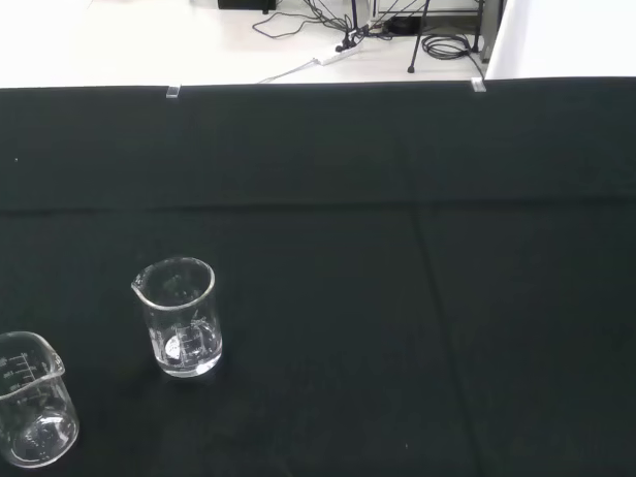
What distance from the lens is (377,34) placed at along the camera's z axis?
290.4 centimetres

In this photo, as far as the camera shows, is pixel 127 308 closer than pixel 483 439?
No

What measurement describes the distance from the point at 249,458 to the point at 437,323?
235 mm

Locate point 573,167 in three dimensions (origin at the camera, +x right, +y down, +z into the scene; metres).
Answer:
(0.346, -0.096, 0.863)

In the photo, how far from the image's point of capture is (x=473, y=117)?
0.967 meters

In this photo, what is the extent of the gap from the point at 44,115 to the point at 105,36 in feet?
6.867

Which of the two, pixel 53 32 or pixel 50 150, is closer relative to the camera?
pixel 50 150

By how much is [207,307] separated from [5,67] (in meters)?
2.505

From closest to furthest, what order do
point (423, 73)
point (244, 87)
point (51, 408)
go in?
point (51, 408)
point (244, 87)
point (423, 73)

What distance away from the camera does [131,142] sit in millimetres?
910

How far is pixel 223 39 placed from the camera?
2849 mm

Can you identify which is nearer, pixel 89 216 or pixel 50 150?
pixel 89 216

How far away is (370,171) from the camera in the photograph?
85.5 centimetres

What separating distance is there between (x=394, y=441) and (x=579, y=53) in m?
1.352

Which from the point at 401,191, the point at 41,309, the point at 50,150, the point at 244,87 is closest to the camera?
the point at 41,309

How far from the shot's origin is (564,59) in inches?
64.58

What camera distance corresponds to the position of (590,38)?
154.6cm

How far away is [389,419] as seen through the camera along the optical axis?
559 millimetres

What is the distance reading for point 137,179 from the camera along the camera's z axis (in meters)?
0.840

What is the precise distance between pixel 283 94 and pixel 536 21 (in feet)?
3.347

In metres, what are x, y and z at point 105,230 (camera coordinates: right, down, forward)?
(-0.254, -0.009, 0.760)

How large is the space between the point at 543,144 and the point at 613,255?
0.240m

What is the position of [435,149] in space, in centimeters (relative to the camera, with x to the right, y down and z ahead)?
(16.7, -12.7, 89.9)
